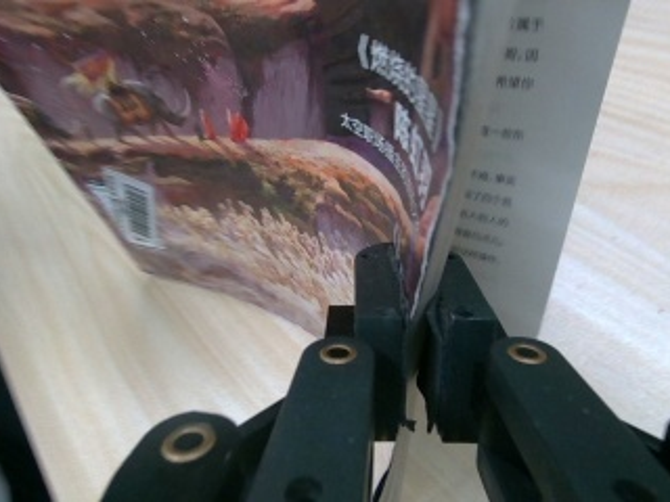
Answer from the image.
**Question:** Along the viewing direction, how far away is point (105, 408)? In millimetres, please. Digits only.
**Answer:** 202

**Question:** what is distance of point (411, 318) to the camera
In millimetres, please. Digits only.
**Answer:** 86

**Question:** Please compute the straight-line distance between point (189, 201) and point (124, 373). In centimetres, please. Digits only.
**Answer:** 9.5

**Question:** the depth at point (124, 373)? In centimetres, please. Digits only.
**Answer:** 21.0

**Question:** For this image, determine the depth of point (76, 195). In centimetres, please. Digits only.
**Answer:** 29.7

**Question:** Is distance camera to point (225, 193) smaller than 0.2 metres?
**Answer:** yes

